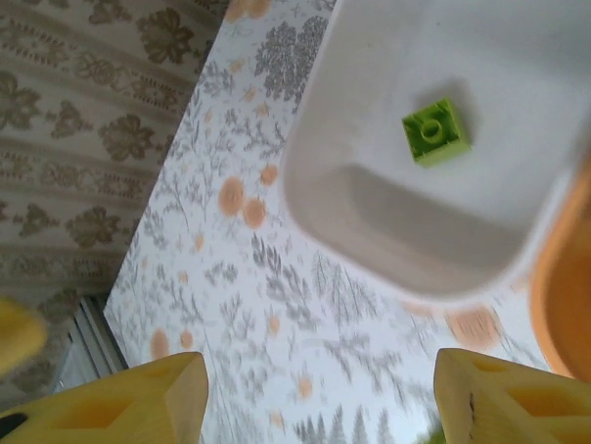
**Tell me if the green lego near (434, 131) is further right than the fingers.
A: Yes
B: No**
A

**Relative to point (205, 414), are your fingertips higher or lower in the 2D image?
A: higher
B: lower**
A

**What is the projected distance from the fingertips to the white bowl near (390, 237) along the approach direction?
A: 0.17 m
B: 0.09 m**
A

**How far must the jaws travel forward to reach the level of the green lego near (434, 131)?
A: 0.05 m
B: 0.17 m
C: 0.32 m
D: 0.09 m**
B

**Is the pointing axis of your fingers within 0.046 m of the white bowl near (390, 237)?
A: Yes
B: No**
B

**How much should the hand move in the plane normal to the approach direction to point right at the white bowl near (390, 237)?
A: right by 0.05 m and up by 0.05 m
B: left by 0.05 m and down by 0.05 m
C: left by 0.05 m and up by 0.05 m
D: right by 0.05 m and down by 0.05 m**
D

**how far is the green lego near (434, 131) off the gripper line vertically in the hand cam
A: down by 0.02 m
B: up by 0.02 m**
B

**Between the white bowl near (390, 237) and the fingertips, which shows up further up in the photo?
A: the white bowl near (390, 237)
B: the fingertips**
A

